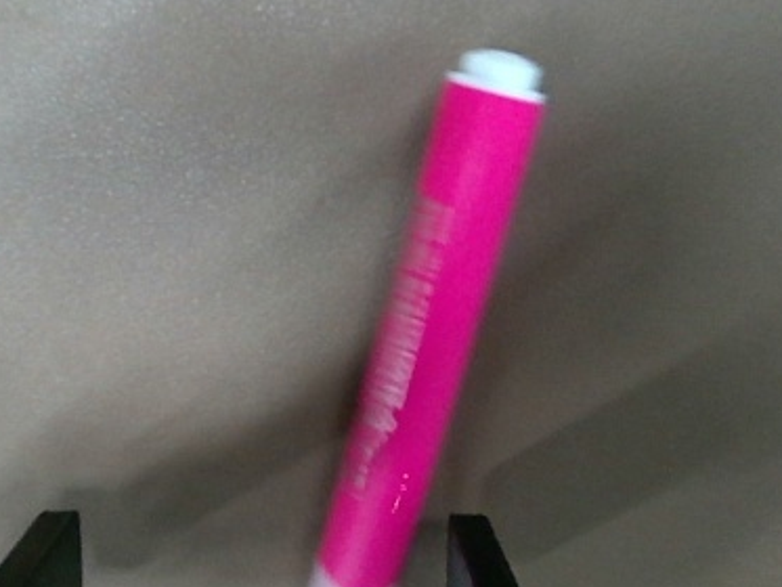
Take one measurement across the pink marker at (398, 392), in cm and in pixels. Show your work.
Actual size ≈ 1.6 cm
Opposite edges: (363, 382), (452, 407)
Apparent size = √((452 - 363)² + (407 - 382)²) = 92 px
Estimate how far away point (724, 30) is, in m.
0.12
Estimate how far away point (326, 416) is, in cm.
14.8
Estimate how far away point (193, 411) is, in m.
0.15
